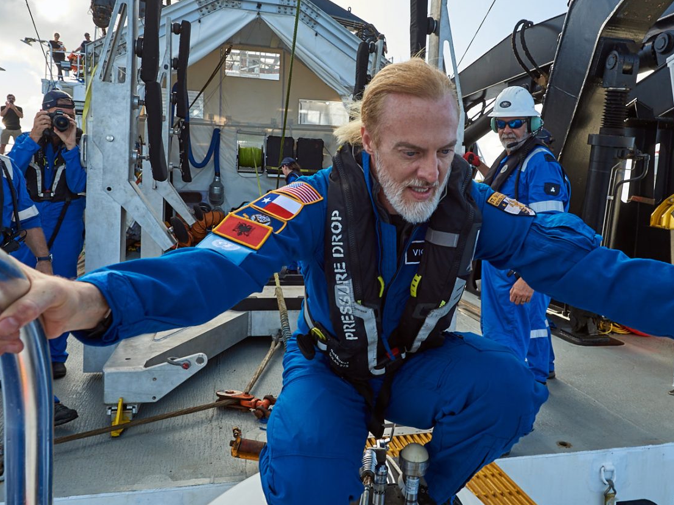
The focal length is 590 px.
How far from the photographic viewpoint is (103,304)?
1049 millimetres

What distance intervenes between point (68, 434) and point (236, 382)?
92cm

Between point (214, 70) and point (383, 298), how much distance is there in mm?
7040

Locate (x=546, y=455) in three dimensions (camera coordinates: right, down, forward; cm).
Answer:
(83, 79, 232)

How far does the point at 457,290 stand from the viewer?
157cm

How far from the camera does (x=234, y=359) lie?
3700 millimetres

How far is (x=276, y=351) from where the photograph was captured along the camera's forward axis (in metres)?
3.81

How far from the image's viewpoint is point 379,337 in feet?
5.21

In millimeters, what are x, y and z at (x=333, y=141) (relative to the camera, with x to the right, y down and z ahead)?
(-12, -1573, 8248)

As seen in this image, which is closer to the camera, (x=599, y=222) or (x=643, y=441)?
(x=643, y=441)

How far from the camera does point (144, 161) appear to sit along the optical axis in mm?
3996

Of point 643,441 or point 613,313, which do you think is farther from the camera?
point 643,441

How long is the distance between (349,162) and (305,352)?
558 mm

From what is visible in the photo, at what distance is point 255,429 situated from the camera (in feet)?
8.85

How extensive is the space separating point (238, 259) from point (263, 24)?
731 centimetres

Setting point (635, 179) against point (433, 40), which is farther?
point (635, 179)

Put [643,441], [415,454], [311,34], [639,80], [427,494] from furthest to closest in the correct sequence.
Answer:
[311,34], [639,80], [643,441], [427,494], [415,454]

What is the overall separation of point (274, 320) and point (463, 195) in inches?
97.9

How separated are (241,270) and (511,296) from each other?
80.0 inches

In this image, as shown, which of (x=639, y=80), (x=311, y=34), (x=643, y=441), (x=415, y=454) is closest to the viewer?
(x=415, y=454)

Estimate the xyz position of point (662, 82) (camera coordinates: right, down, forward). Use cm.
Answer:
(279, -146, 481)

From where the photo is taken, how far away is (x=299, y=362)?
5.58 ft

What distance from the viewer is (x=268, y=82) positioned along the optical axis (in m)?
8.96
